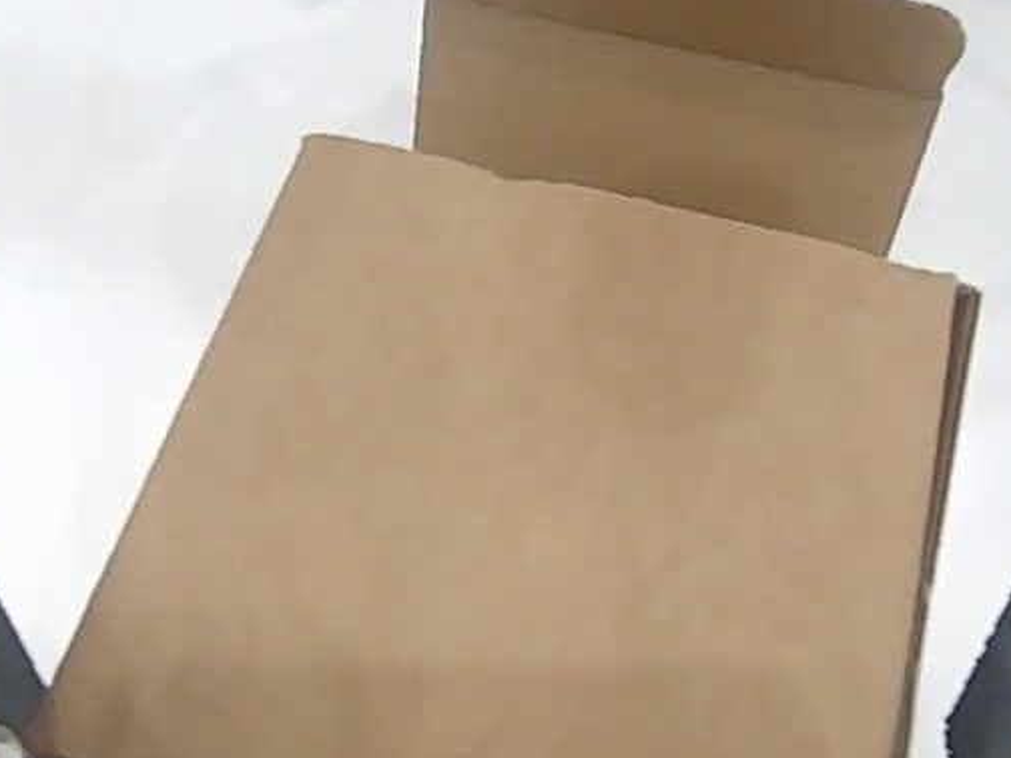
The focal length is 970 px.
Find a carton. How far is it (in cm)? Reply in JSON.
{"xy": [552, 388], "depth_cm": 10.8}
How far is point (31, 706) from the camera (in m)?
0.09
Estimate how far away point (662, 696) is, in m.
0.09
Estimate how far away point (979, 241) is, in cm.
21.6
